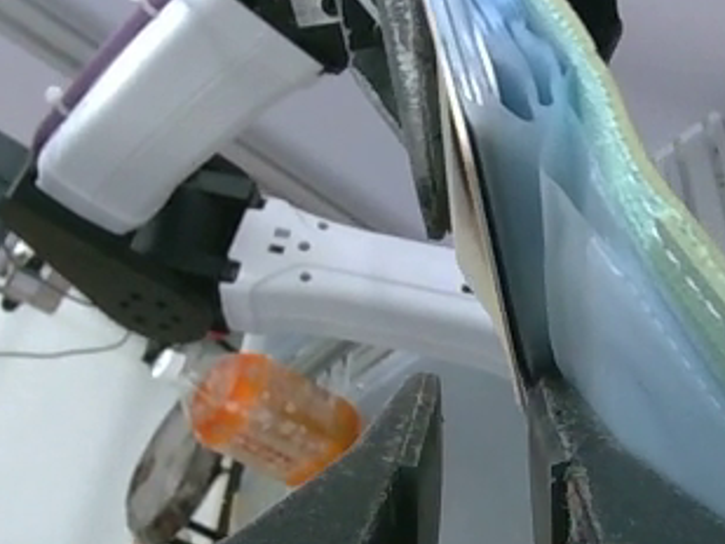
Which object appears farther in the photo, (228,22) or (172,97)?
(172,97)

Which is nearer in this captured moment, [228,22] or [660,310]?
[660,310]

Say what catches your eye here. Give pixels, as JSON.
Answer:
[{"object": "dark card", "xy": [477, 242]}]

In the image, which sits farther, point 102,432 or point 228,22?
point 102,432

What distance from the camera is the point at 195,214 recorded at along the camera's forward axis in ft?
1.63

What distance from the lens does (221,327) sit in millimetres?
512

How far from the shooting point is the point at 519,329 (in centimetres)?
13.5

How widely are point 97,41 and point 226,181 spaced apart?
0.985 feet

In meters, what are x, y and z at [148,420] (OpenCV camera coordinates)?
(-0.702, 0.497, 3.184)

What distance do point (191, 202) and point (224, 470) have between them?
131.0 centimetres

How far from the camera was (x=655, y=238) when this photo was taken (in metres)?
0.11

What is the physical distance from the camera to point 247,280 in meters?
0.49

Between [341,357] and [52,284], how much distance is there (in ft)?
1.21

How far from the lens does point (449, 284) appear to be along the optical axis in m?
0.49

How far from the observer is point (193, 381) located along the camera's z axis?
0.93 m

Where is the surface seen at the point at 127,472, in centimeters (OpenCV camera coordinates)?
(-73.9, 64.1, 305.1)

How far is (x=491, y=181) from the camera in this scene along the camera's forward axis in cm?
12.8

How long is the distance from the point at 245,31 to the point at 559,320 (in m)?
0.24
